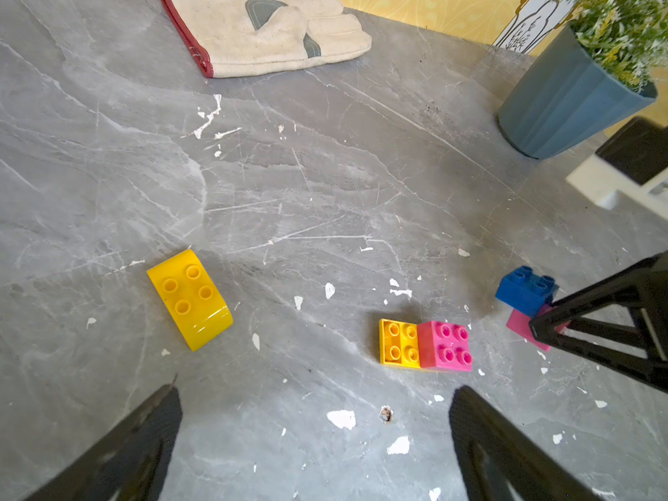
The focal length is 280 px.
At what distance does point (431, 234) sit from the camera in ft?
1.030

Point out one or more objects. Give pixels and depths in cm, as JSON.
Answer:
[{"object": "loose yellow oblong brick", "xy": [191, 299], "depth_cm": 18.0}]

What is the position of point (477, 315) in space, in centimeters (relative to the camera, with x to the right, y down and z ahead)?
(14.1, 6.0, 29.4)

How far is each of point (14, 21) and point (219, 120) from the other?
0.192 m

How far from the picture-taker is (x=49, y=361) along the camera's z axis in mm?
155

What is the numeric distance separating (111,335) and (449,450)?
10.17 inches

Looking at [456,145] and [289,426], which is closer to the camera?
[289,426]

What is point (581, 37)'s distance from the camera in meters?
0.345

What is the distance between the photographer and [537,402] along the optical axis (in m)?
0.281

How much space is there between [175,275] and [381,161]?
0.246 m

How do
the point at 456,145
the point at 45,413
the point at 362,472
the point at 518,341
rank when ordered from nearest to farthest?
the point at 45,413 < the point at 362,472 < the point at 518,341 < the point at 456,145

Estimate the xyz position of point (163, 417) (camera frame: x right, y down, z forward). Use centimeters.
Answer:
(-5.7, 5.2, 9.0)

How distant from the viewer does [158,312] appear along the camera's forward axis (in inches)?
7.35

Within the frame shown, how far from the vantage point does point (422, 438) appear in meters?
0.226

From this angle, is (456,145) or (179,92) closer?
(179,92)

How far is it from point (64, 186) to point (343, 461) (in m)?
0.275

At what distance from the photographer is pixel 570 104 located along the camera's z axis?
370mm

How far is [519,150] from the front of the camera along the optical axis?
44.6 cm
